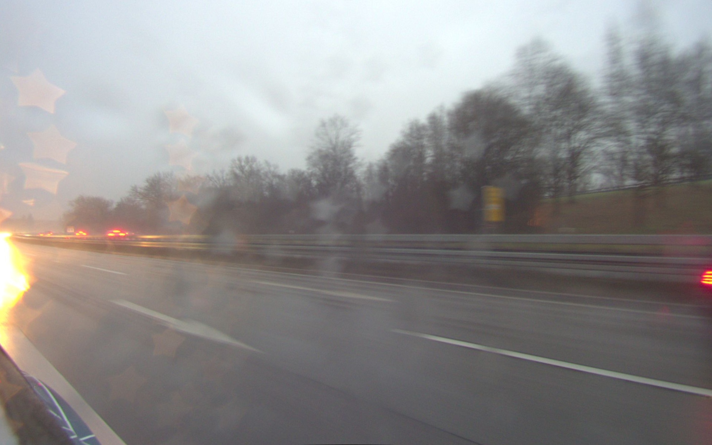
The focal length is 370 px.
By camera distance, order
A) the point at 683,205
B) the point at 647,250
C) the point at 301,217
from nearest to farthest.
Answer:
1. the point at 647,250
2. the point at 683,205
3. the point at 301,217

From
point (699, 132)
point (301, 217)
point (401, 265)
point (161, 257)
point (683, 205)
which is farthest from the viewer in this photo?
point (301, 217)

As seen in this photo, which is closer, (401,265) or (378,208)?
(401,265)

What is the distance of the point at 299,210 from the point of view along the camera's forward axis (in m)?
50.0

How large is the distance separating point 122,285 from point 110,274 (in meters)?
3.96

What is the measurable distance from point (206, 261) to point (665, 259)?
16.3 meters

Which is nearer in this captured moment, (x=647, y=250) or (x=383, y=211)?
(x=647, y=250)

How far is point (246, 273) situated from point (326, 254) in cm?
276

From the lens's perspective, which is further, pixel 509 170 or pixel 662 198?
pixel 662 198

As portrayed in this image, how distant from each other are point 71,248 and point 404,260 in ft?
125

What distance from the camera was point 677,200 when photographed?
33618mm

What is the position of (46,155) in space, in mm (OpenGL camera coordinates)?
(-2739, 572, -3329)

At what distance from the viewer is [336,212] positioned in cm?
4722

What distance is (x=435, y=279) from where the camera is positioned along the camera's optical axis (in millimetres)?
9346

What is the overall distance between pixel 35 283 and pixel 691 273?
1488 cm

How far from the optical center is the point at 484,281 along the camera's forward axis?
8.98 metres

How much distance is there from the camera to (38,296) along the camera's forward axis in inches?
350

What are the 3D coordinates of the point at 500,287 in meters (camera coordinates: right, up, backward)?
(3.46, -1.49, -8.56)

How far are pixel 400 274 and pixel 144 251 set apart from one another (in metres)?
20.1

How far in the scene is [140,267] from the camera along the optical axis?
51.5 feet

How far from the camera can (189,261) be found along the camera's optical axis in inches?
703

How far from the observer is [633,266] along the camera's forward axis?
434 centimetres

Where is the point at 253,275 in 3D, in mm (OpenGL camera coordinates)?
(-2940, -1601, -11196)
